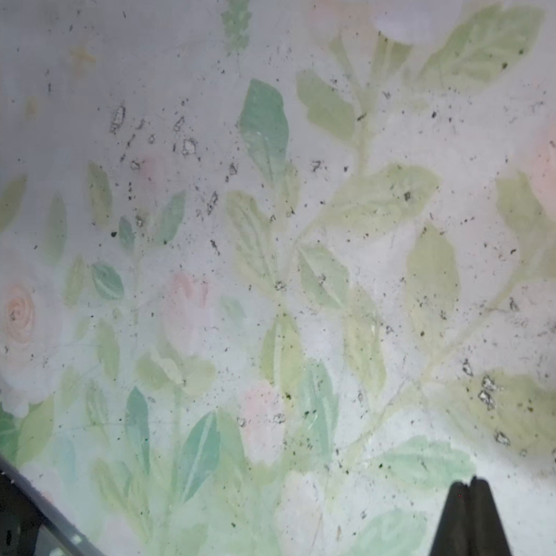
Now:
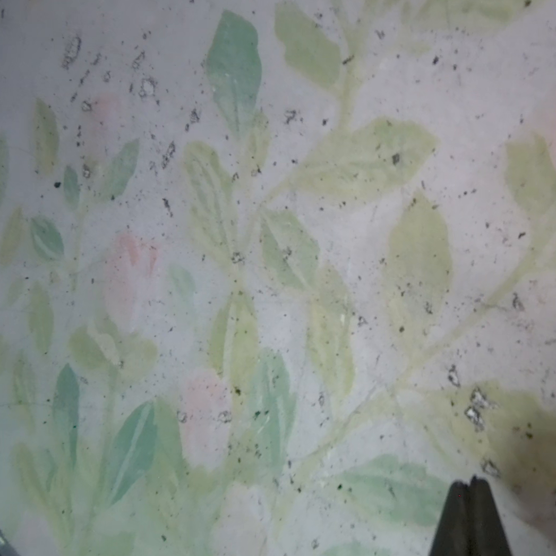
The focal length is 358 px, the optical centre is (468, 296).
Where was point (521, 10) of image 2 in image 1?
[500, 72]
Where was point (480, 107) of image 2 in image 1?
[473, 150]
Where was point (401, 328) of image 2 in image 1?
[421, 333]
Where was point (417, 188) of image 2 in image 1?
[426, 218]
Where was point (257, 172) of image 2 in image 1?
[291, 213]
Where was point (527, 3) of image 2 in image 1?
[504, 66]
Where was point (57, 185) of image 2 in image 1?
[113, 234]
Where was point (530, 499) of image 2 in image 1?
[535, 459]
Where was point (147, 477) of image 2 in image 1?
[214, 475]
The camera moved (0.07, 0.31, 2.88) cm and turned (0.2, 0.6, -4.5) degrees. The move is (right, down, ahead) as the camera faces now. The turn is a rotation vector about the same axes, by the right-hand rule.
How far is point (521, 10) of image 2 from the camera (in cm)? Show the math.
Match in image 1: (500, 72)
Lens distortion: small, but non-square pixels can throw off triangulation
Estimated depth ≈ 11.4 cm
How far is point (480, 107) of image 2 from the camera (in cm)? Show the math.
Match in image 1: (473, 150)
Lens distortion: small, but non-square pixels can throw off triangulation
Estimated depth ≈ 11.7 cm
